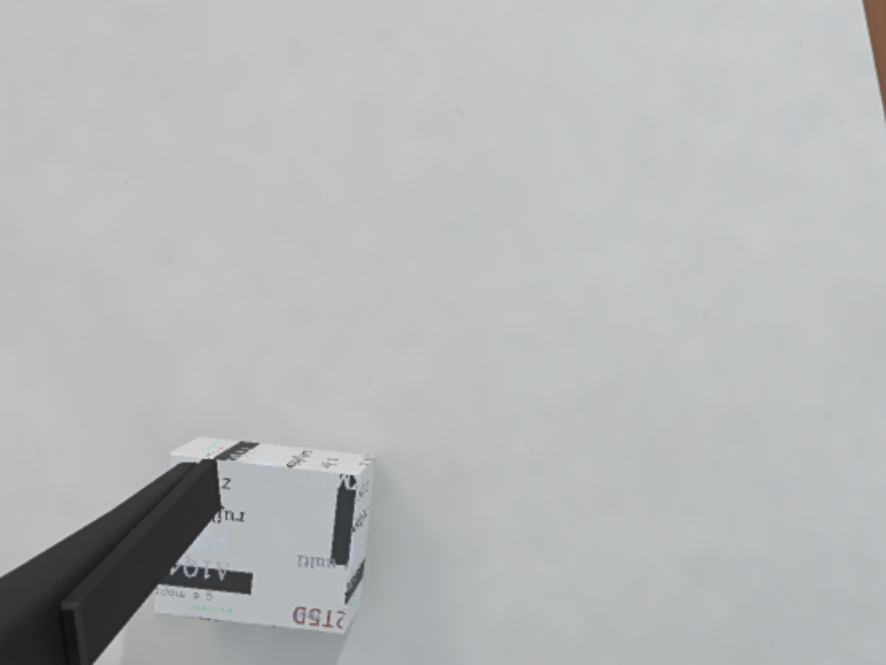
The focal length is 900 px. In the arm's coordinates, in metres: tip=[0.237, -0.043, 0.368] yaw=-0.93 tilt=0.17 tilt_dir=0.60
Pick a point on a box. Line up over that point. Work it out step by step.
Box: pixel (276, 538)
Going straight down, the gripper lands at: (556, 326)
Error right in the image ≈ -0.120 m
Error up in the image ≈ -0.083 m
Image right, in the arm's axes = (cos(yaw), sin(yaw)) = (cos(-0.93), sin(-0.93)) = (0.598, -0.802)
Image up, in the arm's axes = (-sin(yaw), cos(yaw)) = (0.802, 0.598)
Move = error right × image right + error up × image up = -0.120 × (0.598, -0.802) + (-0.083) × (0.802, 0.598) = (-0.138, 0.047) m
New position = tip + move = (0.237, -0.043) + (-0.138, 0.047) = (0.099, 0.004) m
Distance to move = √((-0.138)² + 0.047²) = 0.146 m
Already lined up (within 0.02 m)? 0.146 ≥ 0.02, so no
